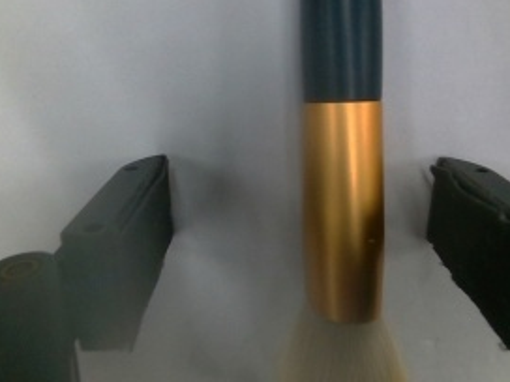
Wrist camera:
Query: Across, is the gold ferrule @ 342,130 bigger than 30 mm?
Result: No
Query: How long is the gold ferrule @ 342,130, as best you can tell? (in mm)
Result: 41 mm
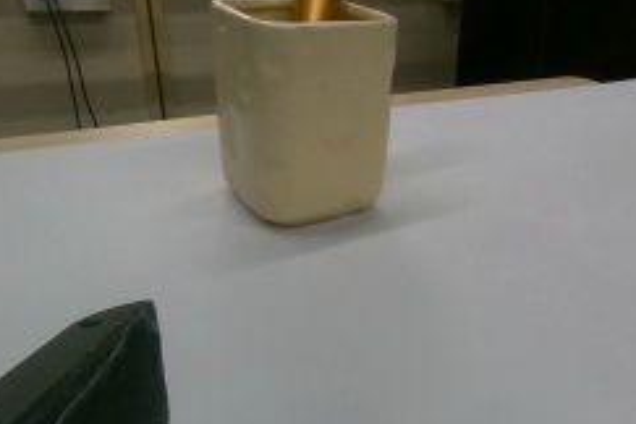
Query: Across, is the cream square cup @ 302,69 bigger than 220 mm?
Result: No
